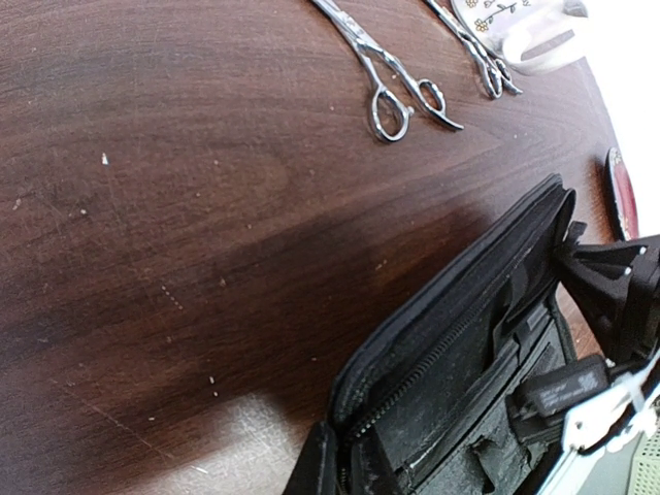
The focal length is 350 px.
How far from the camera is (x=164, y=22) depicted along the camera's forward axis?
0.121m

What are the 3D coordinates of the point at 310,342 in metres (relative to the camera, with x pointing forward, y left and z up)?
(0.143, 0.012, -0.036)

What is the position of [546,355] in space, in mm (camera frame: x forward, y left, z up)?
(218, -153, -72)

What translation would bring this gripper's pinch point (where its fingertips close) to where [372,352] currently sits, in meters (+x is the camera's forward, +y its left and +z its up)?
(0.004, -0.009, 0.026)

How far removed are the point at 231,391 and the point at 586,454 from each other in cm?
16.5

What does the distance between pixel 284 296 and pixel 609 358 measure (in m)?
0.186

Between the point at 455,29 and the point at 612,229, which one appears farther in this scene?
the point at 612,229

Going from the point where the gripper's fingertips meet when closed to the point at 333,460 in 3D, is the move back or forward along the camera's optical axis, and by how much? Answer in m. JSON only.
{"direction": "back", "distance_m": 0.019}

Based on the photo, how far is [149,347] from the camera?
4.36 inches

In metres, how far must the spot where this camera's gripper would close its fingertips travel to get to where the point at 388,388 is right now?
0.021

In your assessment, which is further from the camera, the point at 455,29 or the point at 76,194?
the point at 455,29

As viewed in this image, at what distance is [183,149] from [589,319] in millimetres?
233

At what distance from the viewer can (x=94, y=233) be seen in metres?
0.104

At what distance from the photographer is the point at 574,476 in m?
0.269

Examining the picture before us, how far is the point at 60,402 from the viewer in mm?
90

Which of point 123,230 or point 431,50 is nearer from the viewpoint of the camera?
point 123,230

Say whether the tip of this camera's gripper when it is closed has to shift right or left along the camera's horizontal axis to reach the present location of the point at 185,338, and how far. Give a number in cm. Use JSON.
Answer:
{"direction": "left", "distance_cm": 5.8}

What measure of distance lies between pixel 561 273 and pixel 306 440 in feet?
0.644

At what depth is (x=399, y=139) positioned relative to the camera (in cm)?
18.1

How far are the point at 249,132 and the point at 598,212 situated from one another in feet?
1.367

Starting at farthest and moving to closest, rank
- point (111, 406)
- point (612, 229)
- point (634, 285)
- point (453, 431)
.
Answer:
1. point (612, 229)
2. point (453, 431)
3. point (634, 285)
4. point (111, 406)

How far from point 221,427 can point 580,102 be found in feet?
1.793

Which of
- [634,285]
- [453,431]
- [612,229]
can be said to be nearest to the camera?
[634,285]

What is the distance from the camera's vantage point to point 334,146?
0.159 meters

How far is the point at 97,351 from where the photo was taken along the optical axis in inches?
3.97

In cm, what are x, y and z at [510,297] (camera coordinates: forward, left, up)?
(17.1, -9.3, -2.2)

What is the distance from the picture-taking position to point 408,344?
0.344 ft
